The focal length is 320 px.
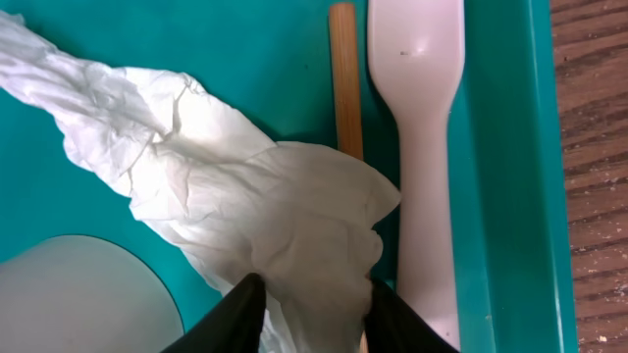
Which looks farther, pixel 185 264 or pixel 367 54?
pixel 185 264

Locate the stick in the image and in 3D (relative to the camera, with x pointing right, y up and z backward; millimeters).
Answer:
(342,88), at (8, 25, -90)

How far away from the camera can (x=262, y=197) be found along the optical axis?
8.7cm

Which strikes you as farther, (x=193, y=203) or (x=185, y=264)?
(x=185, y=264)

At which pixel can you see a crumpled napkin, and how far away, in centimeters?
(245,186), 8.8 centimeters

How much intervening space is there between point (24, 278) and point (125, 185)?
0.041 meters

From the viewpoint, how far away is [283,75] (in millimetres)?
94

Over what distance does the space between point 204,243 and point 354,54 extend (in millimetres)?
68

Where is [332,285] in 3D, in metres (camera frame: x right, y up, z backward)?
(0.004, -0.028, -0.082)

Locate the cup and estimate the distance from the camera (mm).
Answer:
(79,293), 94 mm

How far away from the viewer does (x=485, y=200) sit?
0.093 metres

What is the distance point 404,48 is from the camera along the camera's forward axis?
0.085m

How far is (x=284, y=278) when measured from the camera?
3.26 inches

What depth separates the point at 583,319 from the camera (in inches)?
4.03

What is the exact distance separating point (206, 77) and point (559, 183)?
0.101 metres

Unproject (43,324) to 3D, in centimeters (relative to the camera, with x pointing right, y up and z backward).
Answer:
(-7.1, -3.8, -8.2)

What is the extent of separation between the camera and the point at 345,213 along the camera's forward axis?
0.085 metres

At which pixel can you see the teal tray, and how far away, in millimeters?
(510, 147), 83 millimeters

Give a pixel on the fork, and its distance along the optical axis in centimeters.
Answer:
(422,147), 8.8 centimeters

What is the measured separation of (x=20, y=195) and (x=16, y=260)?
0.085 feet

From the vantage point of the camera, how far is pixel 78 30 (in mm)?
99

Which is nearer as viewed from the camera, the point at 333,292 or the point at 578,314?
the point at 333,292
